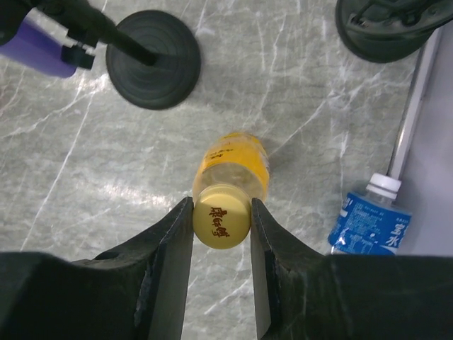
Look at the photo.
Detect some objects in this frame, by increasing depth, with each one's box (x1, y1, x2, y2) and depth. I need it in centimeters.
purple plastic object: [0, 18, 76, 78]; 19.0 cm
blue labeled water bottle: [328, 173, 411, 255]; 29.8 cm
black round stand: [336, 0, 432, 63]; 30.5 cm
black round stand: [106, 11, 201, 110]; 32.5 cm

